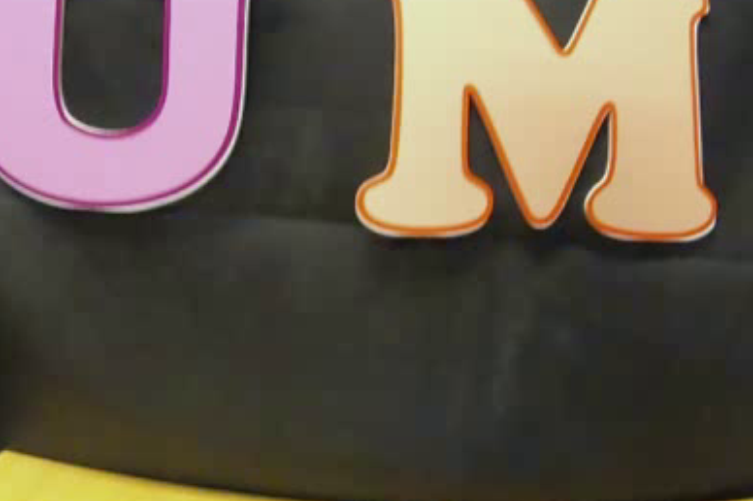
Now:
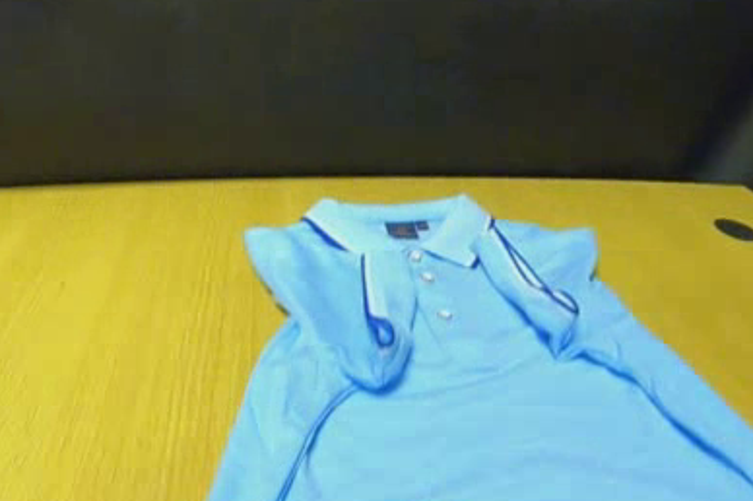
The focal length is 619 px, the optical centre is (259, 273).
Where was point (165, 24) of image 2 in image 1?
[330, 355]
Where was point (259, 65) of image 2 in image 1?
[419, 405]
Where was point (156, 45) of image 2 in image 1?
[316, 375]
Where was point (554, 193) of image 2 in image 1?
out of view
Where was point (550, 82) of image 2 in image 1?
[698, 421]
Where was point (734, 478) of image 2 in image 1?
out of view
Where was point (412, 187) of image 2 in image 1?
out of view
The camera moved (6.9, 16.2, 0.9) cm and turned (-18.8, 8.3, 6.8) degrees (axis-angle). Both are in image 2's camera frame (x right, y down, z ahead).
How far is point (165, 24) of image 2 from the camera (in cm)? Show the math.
Match in image 1: (330, 355)
Lens distortion: too large to triangulate
Estimated depth: about 52.7 cm
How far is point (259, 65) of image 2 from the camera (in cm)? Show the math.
Match in image 1: (419, 405)
Lens distortion: too large to triangulate
Estimated depth: about 55.3 cm
